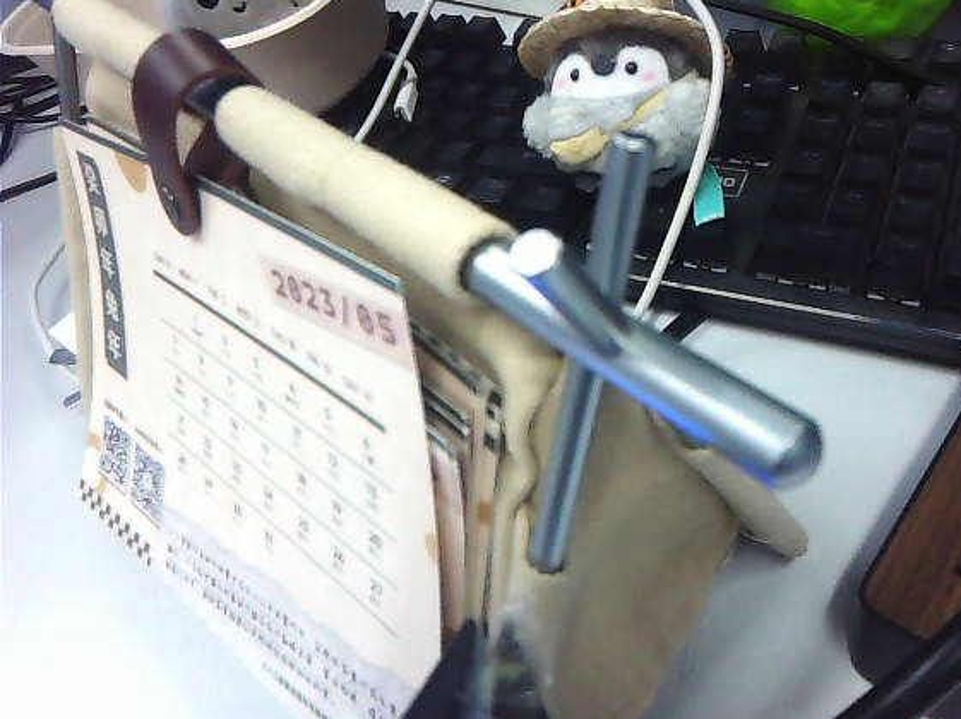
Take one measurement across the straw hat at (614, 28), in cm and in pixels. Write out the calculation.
Real size ≈ 5.9 cm
Edges: (529, 30), (700, 26)
Apparent size = sqrt((700 - 529)^2 + (30 - 26)^2) = 171 px
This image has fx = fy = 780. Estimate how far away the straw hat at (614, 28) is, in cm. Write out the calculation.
Distance from the camera = focal length * real size / apparent size = 780 * 5.9 / 171 = 26.9 cm
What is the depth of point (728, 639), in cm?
20.6
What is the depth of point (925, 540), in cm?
18.5
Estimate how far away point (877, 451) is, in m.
0.24
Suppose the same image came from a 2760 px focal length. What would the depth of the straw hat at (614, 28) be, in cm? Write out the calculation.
Distance from the camera = focal length * real size / apparent size = 2760 * 5.9 / 171 = 95.2 cm
